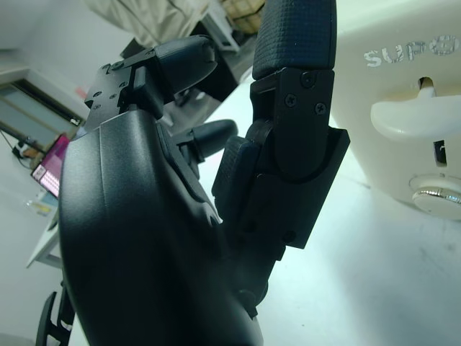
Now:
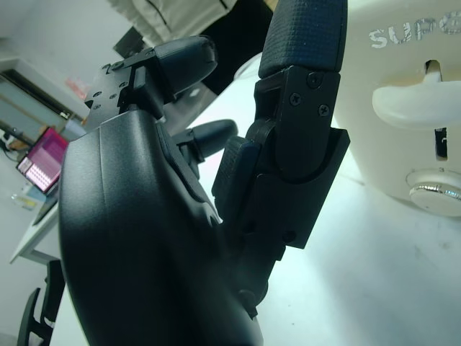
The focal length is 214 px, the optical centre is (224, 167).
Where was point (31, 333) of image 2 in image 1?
[48, 336]
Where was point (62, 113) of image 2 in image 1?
[72, 120]
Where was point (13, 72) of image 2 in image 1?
[24, 82]
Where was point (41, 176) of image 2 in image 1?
[55, 183]
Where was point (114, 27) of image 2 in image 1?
[120, 35]
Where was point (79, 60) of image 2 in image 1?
[87, 68]
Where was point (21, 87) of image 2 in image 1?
[32, 96]
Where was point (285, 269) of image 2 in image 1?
[295, 270]
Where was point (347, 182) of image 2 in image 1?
[353, 185]
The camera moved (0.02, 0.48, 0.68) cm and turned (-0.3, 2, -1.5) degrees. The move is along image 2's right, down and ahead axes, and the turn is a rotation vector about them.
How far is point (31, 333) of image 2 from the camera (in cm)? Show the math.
In image 1: (48, 336)
Lens distortion: too large to triangulate
Estimated depth ≈ 46.8 cm
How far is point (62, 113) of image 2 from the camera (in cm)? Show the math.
In image 1: (72, 120)
Lens distortion: small
Without the rotation = (72, 120) rotated by (0.3, -2, 1.5) degrees = (62, 113)
Parallax in x = 62 − 62 = 0 px, too small to triangulate
Estimated depth ≈ 253.1 cm
